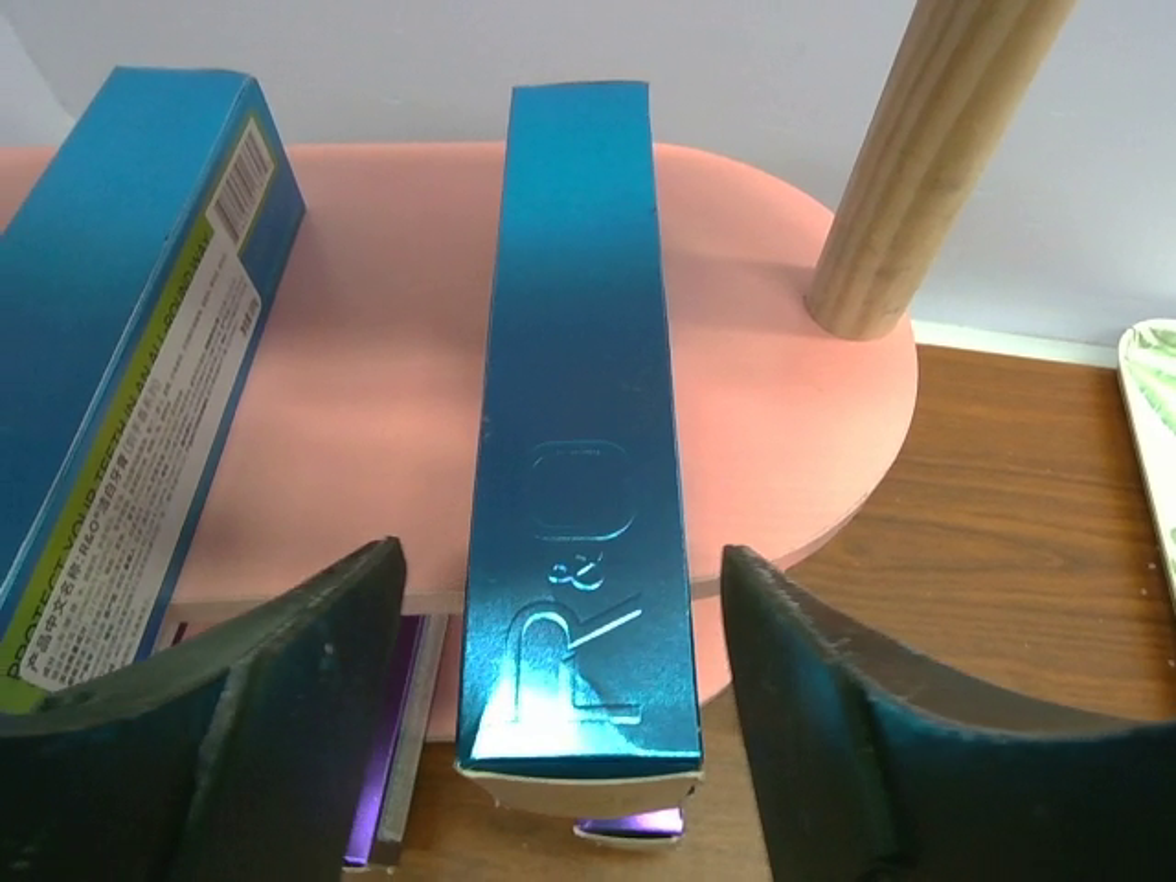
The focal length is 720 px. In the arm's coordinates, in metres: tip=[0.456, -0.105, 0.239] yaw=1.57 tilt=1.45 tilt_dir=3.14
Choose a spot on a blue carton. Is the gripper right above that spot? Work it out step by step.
Blue carton: at (144, 252)
Where the gripper would land: (560, 565)
Offset right in the image: about -0.100 m
Offset up in the image: about 0.069 m
Image right, in the arm's axes = (cos(yaw), sin(yaw)) = (cos(1.57), sin(1.57)) = (0.001, 1.000)
Image up, in the arm's axes = (-sin(yaw), cos(yaw)) = (-1.000, 0.001)
Move = offset right * image right + offset up * image up = -0.100 * (0.001, 1.000) + 0.069 * (-1.000, 0.001) = (-0.069, -0.100) m
New position = tip + move = (0.456, -0.105) + (-0.069, -0.100) = (0.387, -0.205) m
Length of the move = sqrt((-0.069)^2 + (-0.100)^2) = 0.121 m
Lined up (within 0.02 m)? 0.121 >= 0.02, so no
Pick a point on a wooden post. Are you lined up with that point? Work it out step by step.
Wooden post: at (969, 54)
Where the gripper would land: (560, 565)
Offset right in the image: about 0.085 m
Offset up in the image: about 0.088 m
Image right, in the arm's axes = (cos(yaw), sin(yaw)) = (cos(1.57), sin(1.57)) = (0.001, 1.000)
Image up, in the arm's axes = (-sin(yaw), cos(yaw)) = (-1.000, 0.001)
Move = offset right * image right + offset up * image up = 0.085 * (0.001, 1.000) + 0.088 * (-1.000, 0.001) = (-0.088, 0.085) m
New position = tip + move = (0.456, -0.105) + (-0.088, 0.085) = (0.368, -0.020) m
Length of the move = sqrt((-0.088)^2 + 0.085^2) = 0.122 m
Lined up (within 0.02 m)? 0.122 >= 0.02, so no
